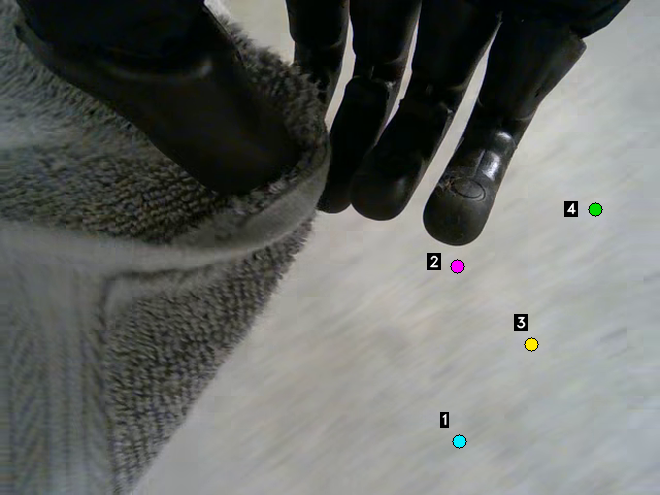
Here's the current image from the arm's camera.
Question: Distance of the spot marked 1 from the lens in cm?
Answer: 49.5

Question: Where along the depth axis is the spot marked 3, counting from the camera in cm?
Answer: 53.0

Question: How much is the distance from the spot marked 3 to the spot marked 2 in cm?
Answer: 13.8

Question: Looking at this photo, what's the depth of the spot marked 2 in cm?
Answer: 55.4

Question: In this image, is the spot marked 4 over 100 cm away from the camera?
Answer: No.

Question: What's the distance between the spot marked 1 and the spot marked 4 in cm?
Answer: 37.9

